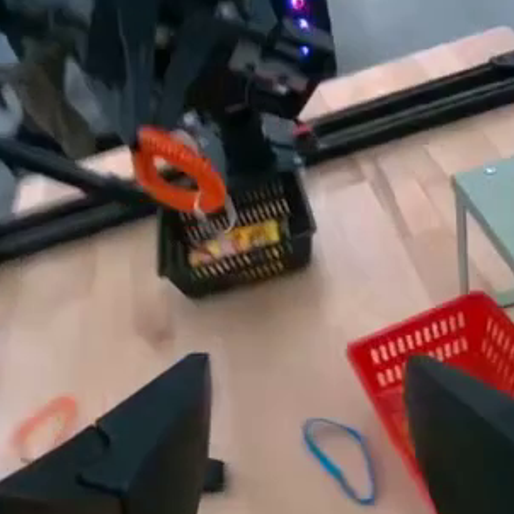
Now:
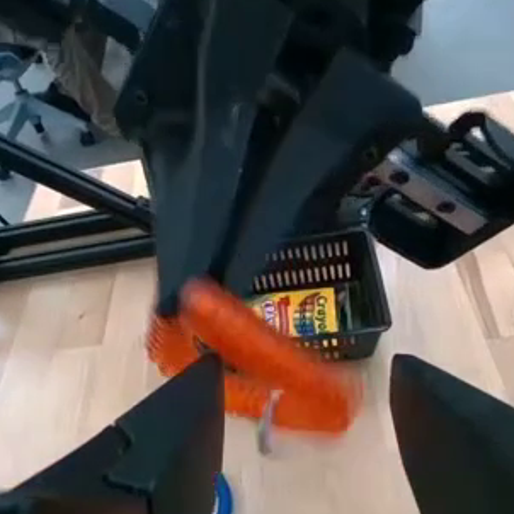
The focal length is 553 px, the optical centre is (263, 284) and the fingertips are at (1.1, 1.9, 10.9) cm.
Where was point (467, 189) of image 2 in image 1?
[295, 67]
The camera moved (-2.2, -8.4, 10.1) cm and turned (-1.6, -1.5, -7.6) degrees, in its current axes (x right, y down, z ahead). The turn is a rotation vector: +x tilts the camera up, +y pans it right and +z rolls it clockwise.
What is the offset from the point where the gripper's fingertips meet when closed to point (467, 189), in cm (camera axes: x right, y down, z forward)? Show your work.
Same point in image 1: (295, 67)
Lens distortion: small
Corrected for the turn = (295, 67) rotated by (1.6, 1.5, 7.6) degrees = (340, 56)
Disparity in y = 56 − 189 = -133 px
Pixels from centre = 56 − 284 = -228 px
Depth = (focal length × move down − pixels from centre × move ahead) ÷ disparity = (553 × (-8.4) − (-228) × 10.1) ÷ (-133) = (-4645.2 − (-2302.8)) ÷ (-133) = -2342.4 ÷ (-133) = 17.6 cm
Right of the camera = (x − centre x) × depth ÷ focal length = (467 − 263) × 17.6 ÷ 553 = 6.5 cm
Down from the camera = (y − centre y) × depth ÷ focal length = (189 − 284) × 17.6 ÷ 553 = -3.0 cm
Offset = (right, down, depth) − fingertips = (6.5, -3.0, 17.6) − (1.1, 1.9, 10.9) = (5.4, -4.9, 6.7) cm
Between the fingers? no
